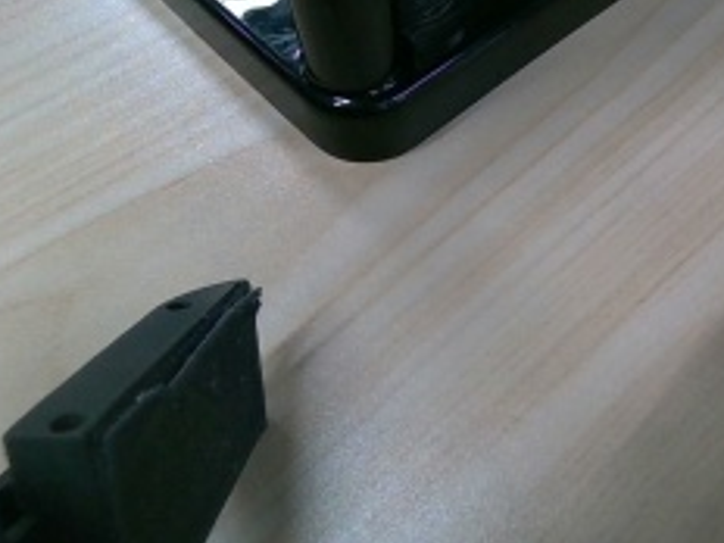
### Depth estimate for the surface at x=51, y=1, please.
Around 0.153m.

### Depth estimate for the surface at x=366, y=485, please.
Around 0.097m.

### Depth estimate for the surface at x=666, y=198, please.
Around 0.112m.

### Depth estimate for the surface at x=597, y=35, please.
Around 0.131m.

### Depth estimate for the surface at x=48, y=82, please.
Around 0.142m.

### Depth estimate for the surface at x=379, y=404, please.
Around 0.103m.

